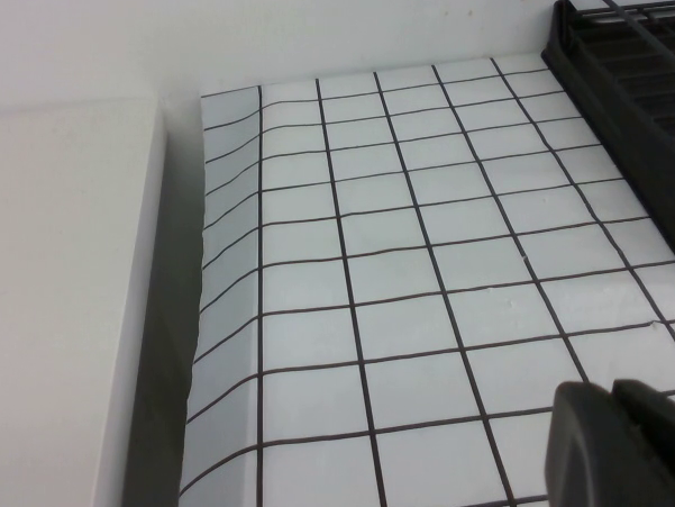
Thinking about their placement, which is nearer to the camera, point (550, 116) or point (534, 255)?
point (534, 255)

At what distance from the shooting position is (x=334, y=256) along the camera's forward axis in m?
0.381

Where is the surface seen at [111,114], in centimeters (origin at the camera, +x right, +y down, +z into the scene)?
(-17.8, -11.0, 54.5)

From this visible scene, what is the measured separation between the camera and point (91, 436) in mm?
306

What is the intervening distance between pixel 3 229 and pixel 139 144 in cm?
11.7

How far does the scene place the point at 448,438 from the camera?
28.4 centimetres

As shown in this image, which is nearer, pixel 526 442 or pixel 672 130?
pixel 526 442

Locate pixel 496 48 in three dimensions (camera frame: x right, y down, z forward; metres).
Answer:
(0.131, -0.168, 0.563)

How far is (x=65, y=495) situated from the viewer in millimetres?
283

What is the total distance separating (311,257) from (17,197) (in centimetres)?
21.7

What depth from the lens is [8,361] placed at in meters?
0.344

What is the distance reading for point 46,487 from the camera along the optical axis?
287 millimetres

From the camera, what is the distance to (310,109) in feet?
1.712

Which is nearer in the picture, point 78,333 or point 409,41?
point 78,333

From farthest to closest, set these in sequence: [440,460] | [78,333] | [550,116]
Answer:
[550,116] > [78,333] > [440,460]

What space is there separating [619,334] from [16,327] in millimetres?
303

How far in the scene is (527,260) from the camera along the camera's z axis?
1.202ft

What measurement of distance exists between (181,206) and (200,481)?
0.353 m

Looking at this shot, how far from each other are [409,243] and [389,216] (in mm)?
29

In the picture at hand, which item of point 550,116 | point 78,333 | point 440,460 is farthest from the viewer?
point 550,116

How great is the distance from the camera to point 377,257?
37.8cm

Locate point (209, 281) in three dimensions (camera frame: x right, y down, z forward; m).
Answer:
(-0.073, 0.016, 0.390)

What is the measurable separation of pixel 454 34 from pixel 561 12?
8.3 centimetres
